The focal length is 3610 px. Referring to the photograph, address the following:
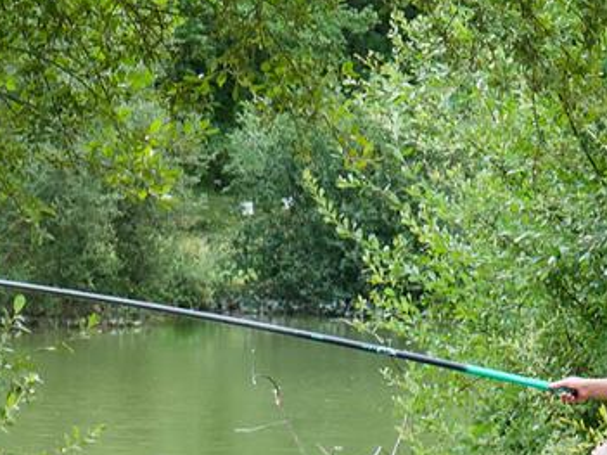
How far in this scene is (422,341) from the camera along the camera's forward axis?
71.8 ft

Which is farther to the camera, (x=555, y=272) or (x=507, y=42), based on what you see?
(x=555, y=272)

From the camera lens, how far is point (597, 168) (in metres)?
17.1

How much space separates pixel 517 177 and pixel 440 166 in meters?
3.83

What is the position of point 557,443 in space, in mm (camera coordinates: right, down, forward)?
(1286, 1094, 18327)

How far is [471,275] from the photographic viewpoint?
21.5m

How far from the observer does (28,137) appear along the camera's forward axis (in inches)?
488

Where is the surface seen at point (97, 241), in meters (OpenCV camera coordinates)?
(-3.84, 0.26, 67.41)

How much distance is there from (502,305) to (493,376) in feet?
26.6

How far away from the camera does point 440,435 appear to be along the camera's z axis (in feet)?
70.1

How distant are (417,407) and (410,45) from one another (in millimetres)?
2990

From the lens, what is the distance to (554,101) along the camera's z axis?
1480cm

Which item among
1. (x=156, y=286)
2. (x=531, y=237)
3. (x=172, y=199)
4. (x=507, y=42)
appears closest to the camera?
(x=507, y=42)

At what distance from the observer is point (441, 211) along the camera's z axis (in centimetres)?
2165

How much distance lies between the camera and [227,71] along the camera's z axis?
12.2 m

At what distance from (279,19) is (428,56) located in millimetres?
8817

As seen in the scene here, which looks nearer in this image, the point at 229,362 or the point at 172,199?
the point at 172,199

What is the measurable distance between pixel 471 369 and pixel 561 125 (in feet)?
18.3

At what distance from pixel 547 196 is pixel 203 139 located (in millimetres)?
7673

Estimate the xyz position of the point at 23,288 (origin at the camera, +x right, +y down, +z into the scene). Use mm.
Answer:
(-853, 184, 10976)

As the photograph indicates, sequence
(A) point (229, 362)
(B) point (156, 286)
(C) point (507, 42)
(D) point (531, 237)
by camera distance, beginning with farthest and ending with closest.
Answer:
(B) point (156, 286) → (A) point (229, 362) → (D) point (531, 237) → (C) point (507, 42)

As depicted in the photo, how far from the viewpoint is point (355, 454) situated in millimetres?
36364

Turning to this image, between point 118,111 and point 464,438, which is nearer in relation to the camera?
point 118,111
